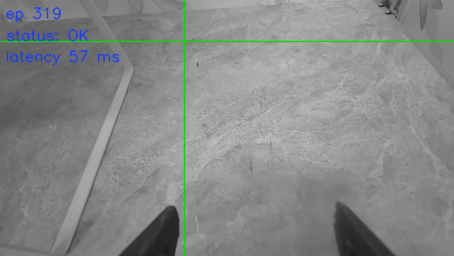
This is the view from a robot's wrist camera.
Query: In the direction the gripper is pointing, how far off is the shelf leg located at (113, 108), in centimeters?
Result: About 15.1 cm.
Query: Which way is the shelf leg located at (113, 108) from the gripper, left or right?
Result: The answer is left.
